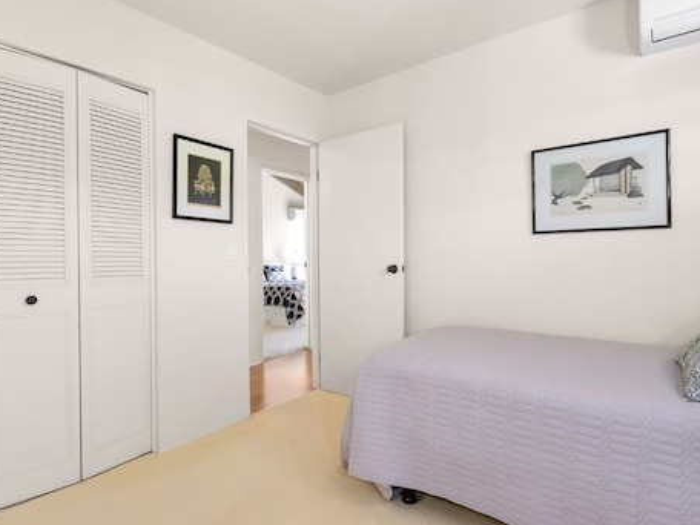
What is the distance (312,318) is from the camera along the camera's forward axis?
350cm

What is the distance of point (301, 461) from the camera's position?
2.14m

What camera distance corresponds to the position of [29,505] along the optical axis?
67.8 inches

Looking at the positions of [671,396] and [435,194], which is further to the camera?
[435,194]

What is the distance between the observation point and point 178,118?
7.69 feet

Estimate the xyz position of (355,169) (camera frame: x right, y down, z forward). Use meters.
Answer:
(0.03, -0.72, 3.14)

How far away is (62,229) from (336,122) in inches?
87.5

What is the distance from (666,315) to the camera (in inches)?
82.6

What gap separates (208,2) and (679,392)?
8.77 feet

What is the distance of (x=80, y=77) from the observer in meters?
1.95

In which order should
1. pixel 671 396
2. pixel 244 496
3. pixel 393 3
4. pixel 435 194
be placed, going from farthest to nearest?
1. pixel 435 194
2. pixel 393 3
3. pixel 244 496
4. pixel 671 396

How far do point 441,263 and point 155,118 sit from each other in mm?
1994

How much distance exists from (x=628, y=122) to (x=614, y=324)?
3.51 feet

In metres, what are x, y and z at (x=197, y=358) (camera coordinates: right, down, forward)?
(-0.94, 0.59, 2.45)

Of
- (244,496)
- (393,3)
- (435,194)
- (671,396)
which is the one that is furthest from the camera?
(435,194)

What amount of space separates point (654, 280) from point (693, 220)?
0.33 meters

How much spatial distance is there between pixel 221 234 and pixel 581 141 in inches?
86.3

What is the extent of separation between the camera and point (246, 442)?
7.75ft

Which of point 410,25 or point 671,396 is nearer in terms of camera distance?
point 671,396

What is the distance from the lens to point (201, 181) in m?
2.45

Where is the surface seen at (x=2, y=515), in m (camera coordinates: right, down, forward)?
(-1.47, 1.07, 1.65)

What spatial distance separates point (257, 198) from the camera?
4.12 metres

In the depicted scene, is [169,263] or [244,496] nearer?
[244,496]
